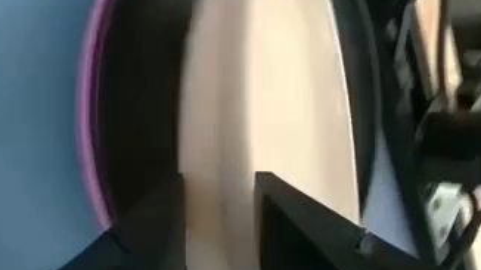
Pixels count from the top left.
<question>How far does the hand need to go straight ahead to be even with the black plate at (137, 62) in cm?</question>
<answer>5.6 cm</answer>
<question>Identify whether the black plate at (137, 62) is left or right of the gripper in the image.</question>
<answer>left</answer>
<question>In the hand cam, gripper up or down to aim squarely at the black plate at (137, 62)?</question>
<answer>up</answer>
